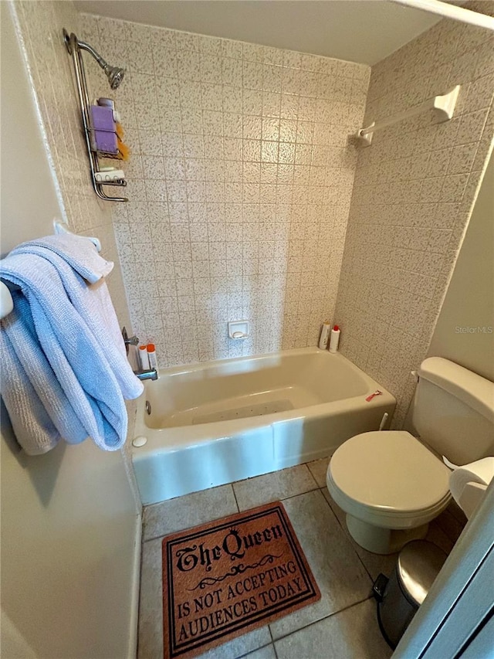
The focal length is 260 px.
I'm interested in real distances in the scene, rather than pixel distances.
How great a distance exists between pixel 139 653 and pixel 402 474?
43.9 inches

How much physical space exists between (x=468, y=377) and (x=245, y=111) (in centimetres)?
166

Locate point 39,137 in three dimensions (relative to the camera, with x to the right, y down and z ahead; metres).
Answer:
(-0.50, -0.46, 0.62)

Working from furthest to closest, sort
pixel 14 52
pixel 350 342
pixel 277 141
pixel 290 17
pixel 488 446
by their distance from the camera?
pixel 350 342 > pixel 277 141 > pixel 290 17 > pixel 488 446 > pixel 14 52

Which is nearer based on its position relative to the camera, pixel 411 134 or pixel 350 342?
pixel 411 134

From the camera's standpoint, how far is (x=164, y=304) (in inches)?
64.9

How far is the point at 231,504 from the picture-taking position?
4.28 ft

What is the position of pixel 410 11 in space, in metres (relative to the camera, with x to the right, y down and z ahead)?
(0.66, -1.29, 1.04)

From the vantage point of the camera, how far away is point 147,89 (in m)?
1.23

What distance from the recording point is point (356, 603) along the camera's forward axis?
976mm

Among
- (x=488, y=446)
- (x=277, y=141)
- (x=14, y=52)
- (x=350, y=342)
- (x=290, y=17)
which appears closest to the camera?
(x=14, y=52)

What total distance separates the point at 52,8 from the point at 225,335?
154 cm

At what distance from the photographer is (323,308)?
1955 millimetres

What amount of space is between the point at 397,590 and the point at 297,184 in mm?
1910

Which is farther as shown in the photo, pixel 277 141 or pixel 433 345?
pixel 277 141

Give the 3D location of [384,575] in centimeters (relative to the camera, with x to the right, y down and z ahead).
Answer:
(54, 98, 102)

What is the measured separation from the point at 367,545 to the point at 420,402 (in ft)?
2.20

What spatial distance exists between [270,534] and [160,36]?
2.33m

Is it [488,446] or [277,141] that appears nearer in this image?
[488,446]

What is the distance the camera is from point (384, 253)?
57.1 inches

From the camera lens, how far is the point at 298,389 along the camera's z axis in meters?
2.04

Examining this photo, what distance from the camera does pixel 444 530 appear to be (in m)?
1.19

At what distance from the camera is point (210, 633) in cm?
91
